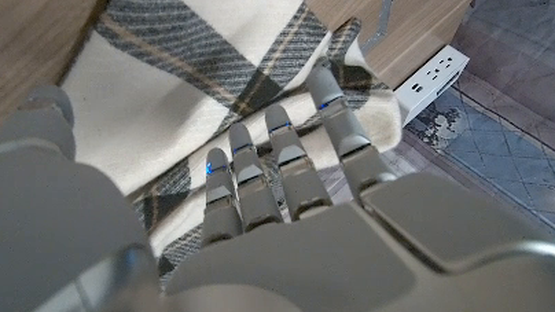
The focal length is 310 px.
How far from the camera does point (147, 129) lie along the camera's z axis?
212 millimetres

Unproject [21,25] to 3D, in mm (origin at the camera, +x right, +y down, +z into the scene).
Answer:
(-122, -57, 127)

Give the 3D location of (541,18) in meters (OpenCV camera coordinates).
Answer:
(0.471, -0.230, 0.649)

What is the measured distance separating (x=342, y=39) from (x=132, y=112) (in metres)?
0.222

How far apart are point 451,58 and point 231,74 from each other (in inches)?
20.40

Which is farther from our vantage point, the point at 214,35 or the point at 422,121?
the point at 422,121

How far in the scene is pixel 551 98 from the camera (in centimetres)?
62.0

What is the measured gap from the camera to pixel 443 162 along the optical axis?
0.619 meters

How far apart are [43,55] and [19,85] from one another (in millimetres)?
20

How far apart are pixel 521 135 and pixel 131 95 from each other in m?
0.671

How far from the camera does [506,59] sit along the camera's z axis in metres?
0.650

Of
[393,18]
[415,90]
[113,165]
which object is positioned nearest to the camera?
[113,165]

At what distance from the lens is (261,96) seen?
0.863ft

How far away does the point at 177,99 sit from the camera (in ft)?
0.695

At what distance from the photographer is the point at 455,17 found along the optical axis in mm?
553

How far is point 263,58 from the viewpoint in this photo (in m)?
0.242

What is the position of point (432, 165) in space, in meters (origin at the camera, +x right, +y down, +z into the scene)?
(0.276, 0.016, 0.620)

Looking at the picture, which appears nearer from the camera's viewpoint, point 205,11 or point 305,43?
point 205,11

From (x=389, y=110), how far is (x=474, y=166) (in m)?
0.387

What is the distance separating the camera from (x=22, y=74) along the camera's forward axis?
0.140 metres

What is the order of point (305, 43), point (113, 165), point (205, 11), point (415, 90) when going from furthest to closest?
point (415, 90)
point (305, 43)
point (113, 165)
point (205, 11)

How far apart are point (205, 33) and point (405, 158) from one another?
0.527 metres

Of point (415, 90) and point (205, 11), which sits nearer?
point (205, 11)
